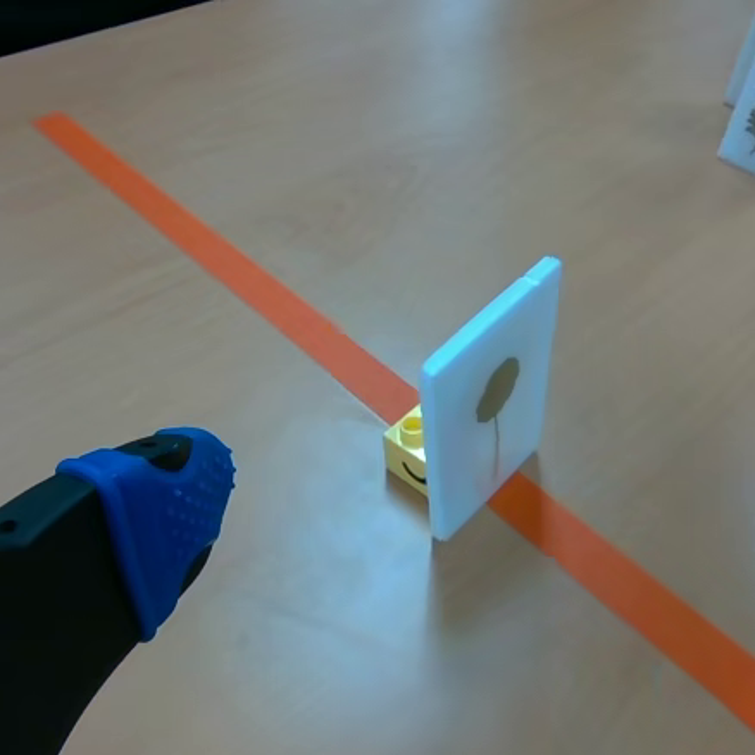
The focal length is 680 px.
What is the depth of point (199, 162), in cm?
34.5
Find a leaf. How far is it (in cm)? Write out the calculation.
Location: (500, 386)
Endpoints: (481, 423), (514, 356)
Apparent size = √((514 − 481)² + (423 − 356)²) = 75 px
Actual size ≈ 2.2 cm
Distance from the camera = focal length × actual size ÷ apparent size = 680 × 2.2 ÷ 75 = 19.9 cm
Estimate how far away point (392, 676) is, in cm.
19.6
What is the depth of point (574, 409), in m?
0.26
